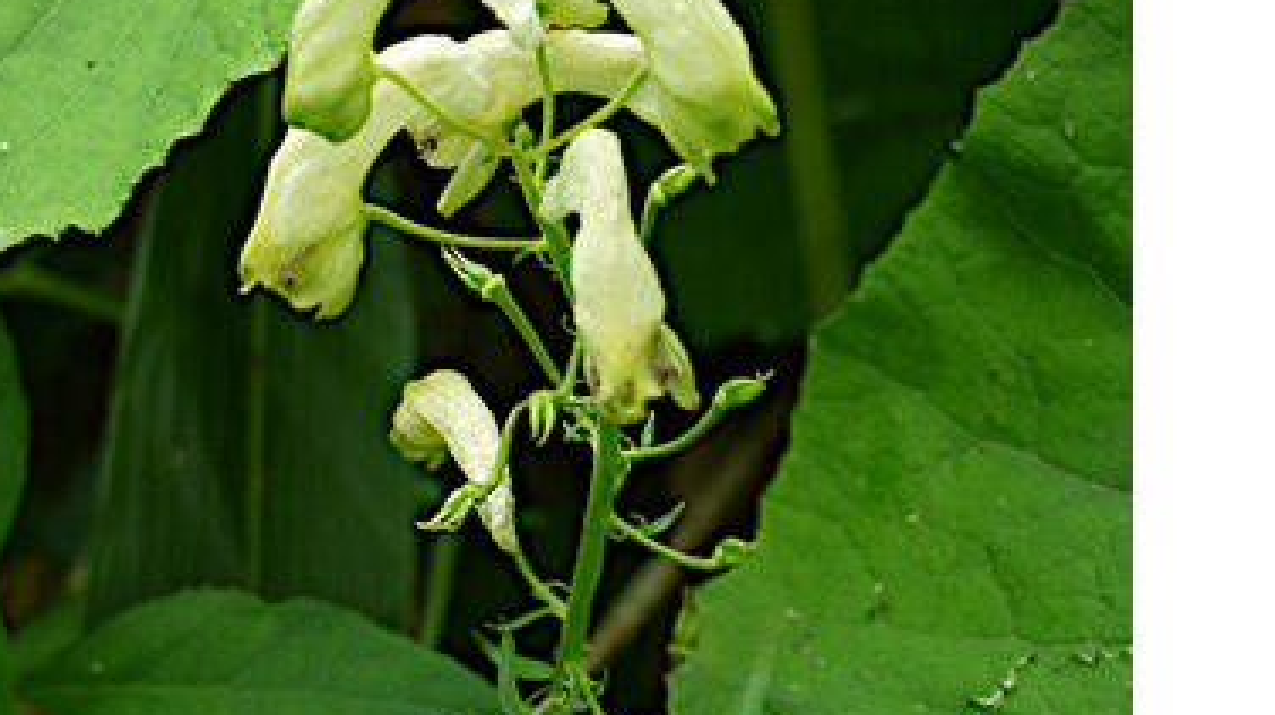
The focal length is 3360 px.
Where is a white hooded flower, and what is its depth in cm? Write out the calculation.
Position in the image: (615, 286)
Endpoints: (581, 137), (642, 415)
Size in pixels = sqrt((642 - 581)^2 + (415 - 137)^2) = 285 px
Physical size: about 2.2 cm
Depth = focal length * physical size / size in pixels = 3360 * 2.2 / 285 = 25.9 cm
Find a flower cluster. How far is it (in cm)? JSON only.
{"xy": [489, 127], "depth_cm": 27.9}
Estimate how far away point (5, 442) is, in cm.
40.5
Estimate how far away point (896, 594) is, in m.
0.372
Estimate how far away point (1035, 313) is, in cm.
37.5
